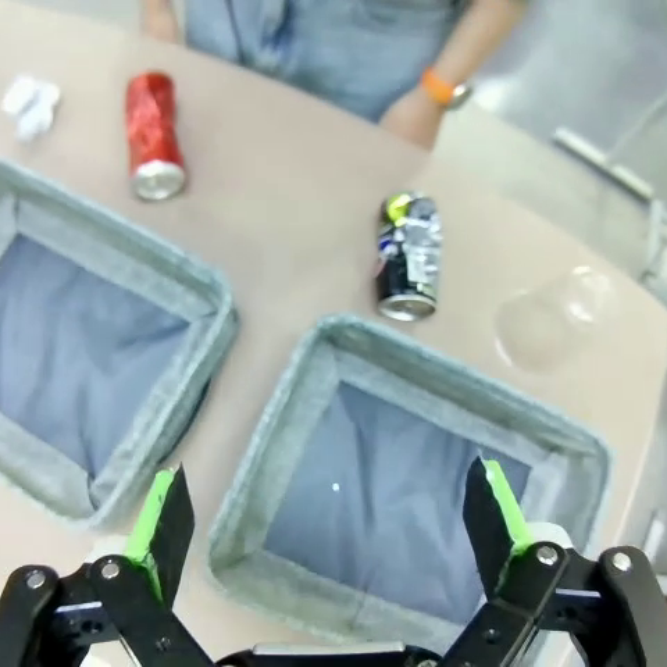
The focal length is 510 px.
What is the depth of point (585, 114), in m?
1.677
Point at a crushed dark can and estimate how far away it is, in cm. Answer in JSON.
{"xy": [410, 232], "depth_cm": 44.3}
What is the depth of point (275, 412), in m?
0.352
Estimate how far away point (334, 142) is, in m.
0.506
